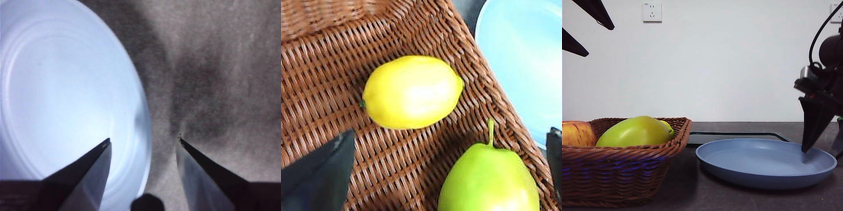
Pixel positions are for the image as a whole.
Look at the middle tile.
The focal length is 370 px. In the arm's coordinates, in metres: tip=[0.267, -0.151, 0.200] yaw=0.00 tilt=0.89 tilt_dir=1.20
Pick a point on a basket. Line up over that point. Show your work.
Basket: pixel (289, 7)
Where the gripper would land: (355, 199)
Offset right in the image ≈ -0.071 m
Offset up in the image ≈ 0.132 m
Image right, in the arm's axes = (cos(yaw), sin(yaw)) = (cos(0.00), sin(0.00)) = (1.000, 0.000)
Image up, in the arm's axes = (-sin(yaw), cos(yaw)) = (0.000, 1.000)
Move = offset right × image right + offset up × image up = -0.071 × (1.000, 0.000) + 0.132 × (0.000, 1.000) = (-0.071, 0.132) m
New position = tip + move = (0.267, -0.151) + (-0.071, 0.132) = (0.196, -0.019) m
Distance to move = √((-0.071)² + 0.132²) = 0.150 m
Lined up before the move (within 0.02 m)? 0.150 ≥ 0.02, so no
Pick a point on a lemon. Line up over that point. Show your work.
Lemon: pixel (412, 91)
Where the gripper would land: (355, 199)
Offset right in the image ≈ 0.023 m
Offset up in the image ≈ 0.069 m
Image right, in the arm's axes = (cos(yaw), sin(yaw)) = (cos(0.00), sin(0.00)) = (1.000, 0.000)
Image up, in the arm's axes = (-sin(yaw), cos(yaw)) = (0.000, 1.000)
Move = offset right × image right + offset up × image up = 0.023 × (1.000, 0.000) + 0.069 × (0.000, 1.000) = (0.023, 0.069) m
New position = tip + move = (0.267, -0.151) + (0.023, 0.069) = (0.290, -0.082) m
Distance to move = √(0.023² + 0.069²) = 0.073 m
Lined up before the move (within 0.02 m)? 0.073 ≥ 0.02, so no
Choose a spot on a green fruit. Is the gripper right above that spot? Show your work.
Green fruit: pixel (489, 204)
Where the gripper would land: (355, 199)
Offset right in the image ≈ 0.081 m
Offset up in the image ≈ -0.007 m
Image right, in the arm's axes = (cos(yaw), sin(yaw)) = (cos(0.00), sin(0.00)) = (1.000, 0.000)
Image up, in the arm's axes = (-sin(yaw), cos(yaw)) = (0.000, 1.000)
Move = offset right × image right + offset up × image up = 0.081 × (1.000, 0.000) + (-0.007) × (0.000, 1.000) = (0.081, -0.007) m
New position = tip + move = (0.267, -0.151) + (0.081, -0.007) = (0.348, -0.158) m
Distance to move = √(0.081² + (-0.007)²) = 0.081 m
Lined up (within 0.02 m)? 0.081 ≥ 0.02, so no
